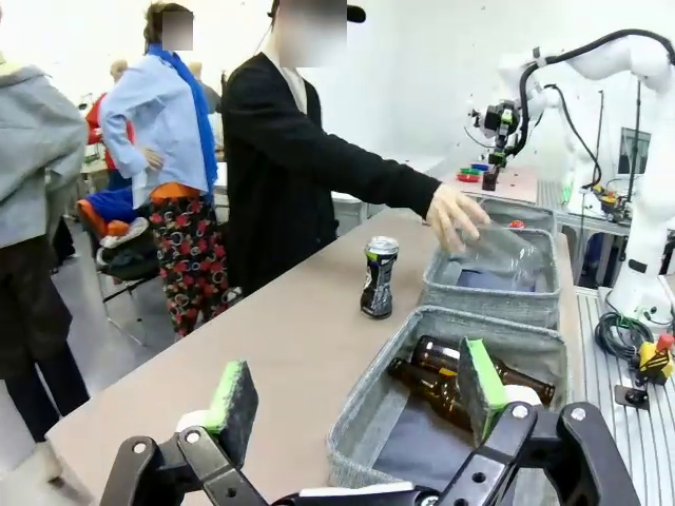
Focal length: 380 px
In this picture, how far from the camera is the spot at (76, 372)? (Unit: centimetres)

108.3 centimetres

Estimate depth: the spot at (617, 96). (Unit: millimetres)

2416 millimetres

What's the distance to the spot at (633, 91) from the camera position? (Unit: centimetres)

232.6 centimetres

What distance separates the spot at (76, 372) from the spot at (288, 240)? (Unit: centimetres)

92.7 centimetres

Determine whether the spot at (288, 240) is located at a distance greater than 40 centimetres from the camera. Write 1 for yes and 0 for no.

1

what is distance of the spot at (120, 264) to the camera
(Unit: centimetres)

177.1 centimetres

